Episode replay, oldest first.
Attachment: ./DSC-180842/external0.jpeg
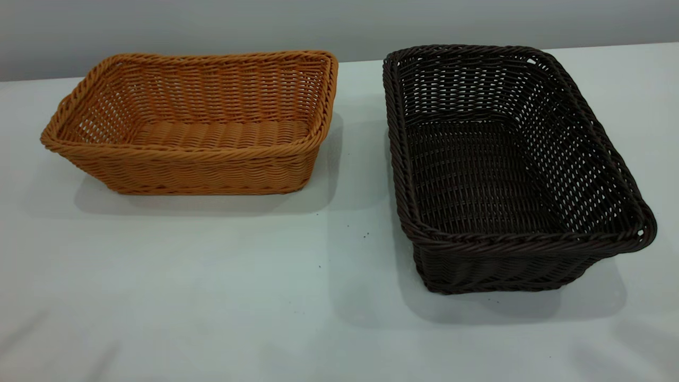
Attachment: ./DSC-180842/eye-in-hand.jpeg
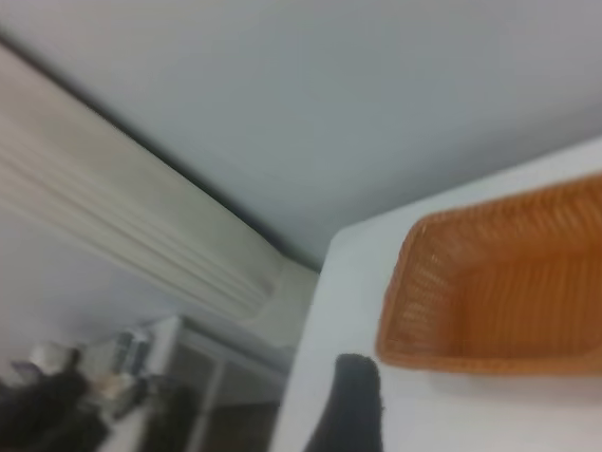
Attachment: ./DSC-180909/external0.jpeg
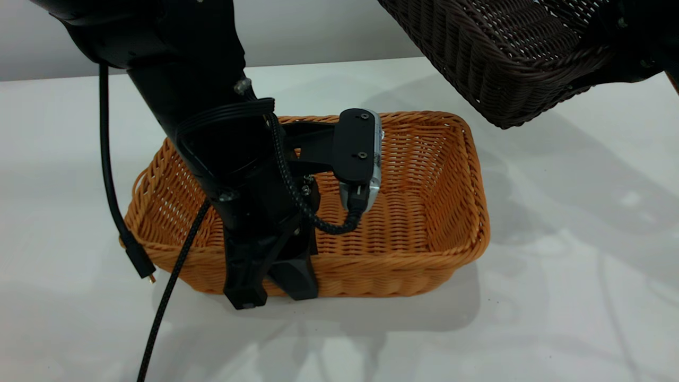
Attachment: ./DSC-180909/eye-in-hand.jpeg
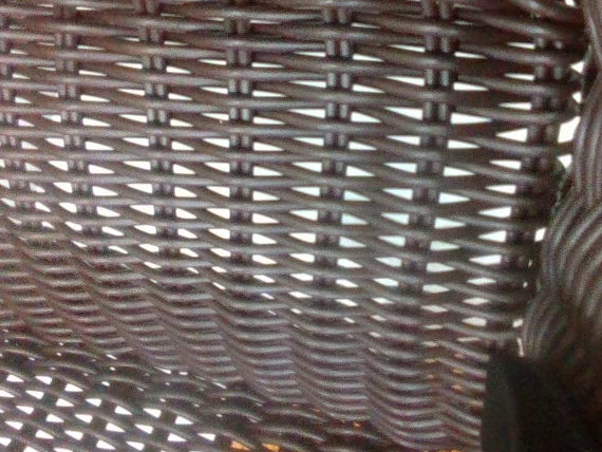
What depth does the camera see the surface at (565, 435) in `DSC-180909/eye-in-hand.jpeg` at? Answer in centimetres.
about 9.2 cm
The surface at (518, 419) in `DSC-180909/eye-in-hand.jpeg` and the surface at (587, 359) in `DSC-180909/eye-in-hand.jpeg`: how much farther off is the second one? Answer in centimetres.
about 2.3 cm
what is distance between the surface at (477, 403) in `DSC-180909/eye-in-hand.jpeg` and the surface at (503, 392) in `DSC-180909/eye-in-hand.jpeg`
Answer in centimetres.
about 7.5 cm
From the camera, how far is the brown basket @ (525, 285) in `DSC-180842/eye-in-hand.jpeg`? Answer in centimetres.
about 69.2 cm
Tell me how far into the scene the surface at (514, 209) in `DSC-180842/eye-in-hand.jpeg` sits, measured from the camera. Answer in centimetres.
about 66.6 cm
